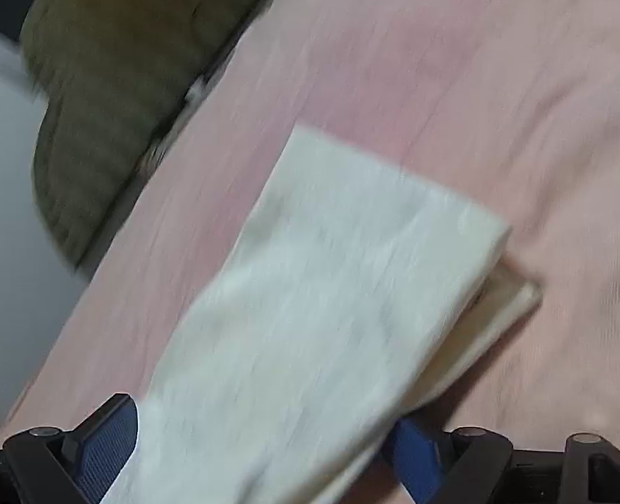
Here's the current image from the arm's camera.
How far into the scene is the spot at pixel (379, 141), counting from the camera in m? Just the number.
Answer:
0.277
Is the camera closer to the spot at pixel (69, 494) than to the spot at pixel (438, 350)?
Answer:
Yes
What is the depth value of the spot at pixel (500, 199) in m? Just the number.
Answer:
0.183
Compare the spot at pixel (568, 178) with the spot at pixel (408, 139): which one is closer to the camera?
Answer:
spot at pixel (568, 178)
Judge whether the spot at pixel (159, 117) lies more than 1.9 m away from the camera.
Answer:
No
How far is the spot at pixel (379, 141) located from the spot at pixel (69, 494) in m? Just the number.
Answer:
0.242
